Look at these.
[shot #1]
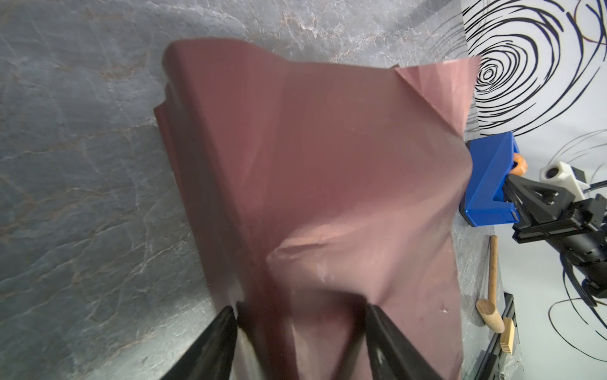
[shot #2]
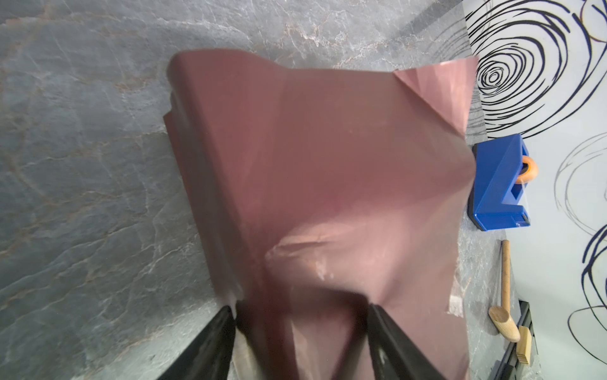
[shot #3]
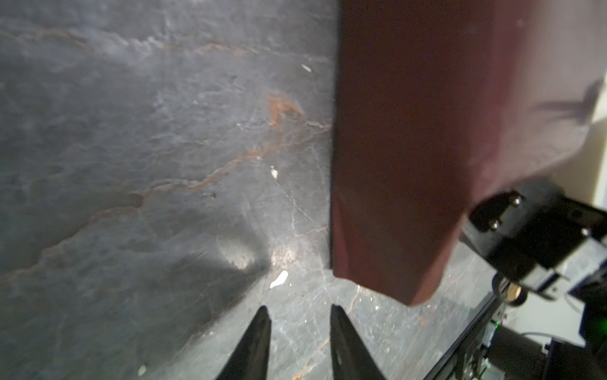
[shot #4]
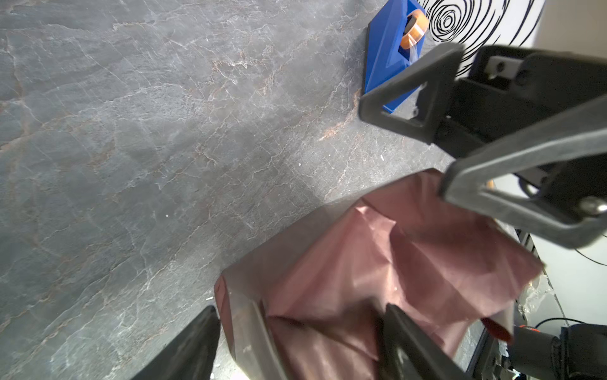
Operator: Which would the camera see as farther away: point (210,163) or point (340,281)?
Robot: Point (210,163).
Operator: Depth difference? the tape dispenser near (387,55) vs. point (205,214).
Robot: About 4.3 inches further away.
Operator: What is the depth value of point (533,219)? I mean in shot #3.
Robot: Approximately 6.0 inches.
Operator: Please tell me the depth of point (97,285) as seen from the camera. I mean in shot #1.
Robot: Close to 3.9 inches.
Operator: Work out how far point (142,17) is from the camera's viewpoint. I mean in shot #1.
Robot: Estimated at 4.7 inches.
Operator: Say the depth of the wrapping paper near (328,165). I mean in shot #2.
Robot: Maybe 3.4 inches.
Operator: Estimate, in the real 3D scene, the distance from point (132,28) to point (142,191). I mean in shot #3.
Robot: Straight line: 2.0 inches.
